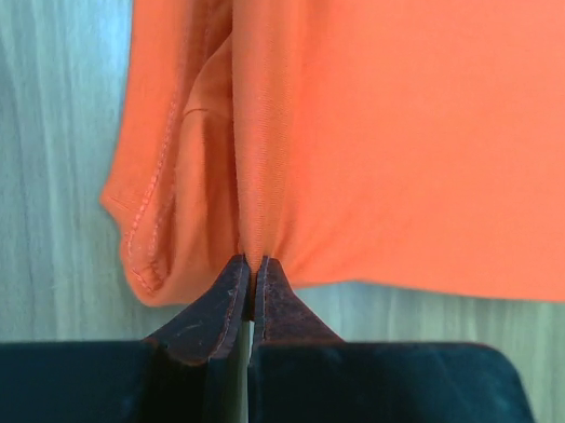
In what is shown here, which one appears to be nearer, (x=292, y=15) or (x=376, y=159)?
(x=292, y=15)

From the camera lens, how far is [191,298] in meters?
0.161

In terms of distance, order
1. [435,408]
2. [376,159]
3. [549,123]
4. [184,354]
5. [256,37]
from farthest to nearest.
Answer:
[549,123] > [376,159] > [256,37] > [184,354] > [435,408]

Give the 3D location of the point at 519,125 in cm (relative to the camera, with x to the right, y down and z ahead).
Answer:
(11.0, -4.0, 19.7)

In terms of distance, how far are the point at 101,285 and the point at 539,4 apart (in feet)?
0.746

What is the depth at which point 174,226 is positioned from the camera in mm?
162

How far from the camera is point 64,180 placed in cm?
15.6

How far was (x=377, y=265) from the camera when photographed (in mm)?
182

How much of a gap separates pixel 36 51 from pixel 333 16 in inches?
4.36

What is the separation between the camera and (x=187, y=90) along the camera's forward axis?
160mm

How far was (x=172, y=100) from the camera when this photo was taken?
15.9 centimetres

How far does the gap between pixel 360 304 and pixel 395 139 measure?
7.6 cm

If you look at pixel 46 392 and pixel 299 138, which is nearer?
pixel 46 392

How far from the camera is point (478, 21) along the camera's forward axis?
18.5 cm

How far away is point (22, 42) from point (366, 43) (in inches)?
5.06

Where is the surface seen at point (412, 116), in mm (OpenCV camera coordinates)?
(55, -40, 180)

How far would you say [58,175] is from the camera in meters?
0.155

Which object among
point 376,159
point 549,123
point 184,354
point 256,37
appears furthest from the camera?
point 549,123

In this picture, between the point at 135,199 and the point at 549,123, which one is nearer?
the point at 135,199

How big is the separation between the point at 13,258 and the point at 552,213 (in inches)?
9.42

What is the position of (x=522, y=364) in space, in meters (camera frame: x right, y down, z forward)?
(0.129, 0.082, 0.227)

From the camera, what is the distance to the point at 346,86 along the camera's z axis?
0.170m

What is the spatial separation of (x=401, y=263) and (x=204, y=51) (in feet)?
0.393
